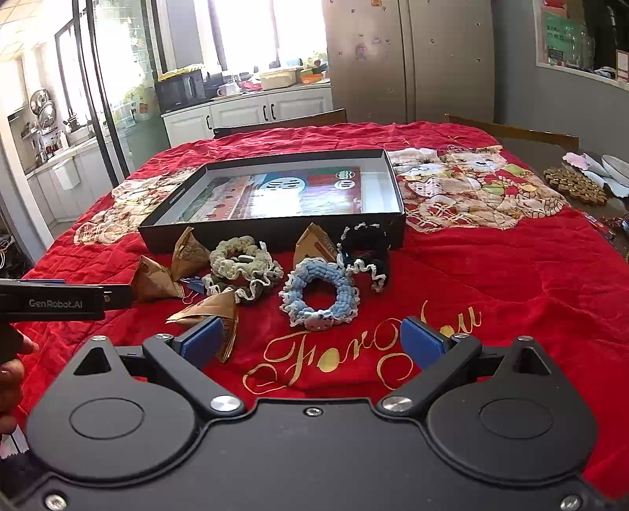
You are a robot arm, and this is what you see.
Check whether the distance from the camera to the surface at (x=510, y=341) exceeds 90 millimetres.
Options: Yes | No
Yes
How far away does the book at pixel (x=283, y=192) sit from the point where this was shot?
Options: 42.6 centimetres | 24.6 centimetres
42.6 centimetres
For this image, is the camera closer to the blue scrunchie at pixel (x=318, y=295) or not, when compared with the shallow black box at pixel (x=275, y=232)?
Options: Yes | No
Yes
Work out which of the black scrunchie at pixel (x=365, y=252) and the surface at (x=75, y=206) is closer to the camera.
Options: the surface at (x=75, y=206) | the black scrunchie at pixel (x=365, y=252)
the black scrunchie at pixel (x=365, y=252)
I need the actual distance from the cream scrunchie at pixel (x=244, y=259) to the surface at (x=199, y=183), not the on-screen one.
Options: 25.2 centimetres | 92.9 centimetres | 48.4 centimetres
25.2 centimetres
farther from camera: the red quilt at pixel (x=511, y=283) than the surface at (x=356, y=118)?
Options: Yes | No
No
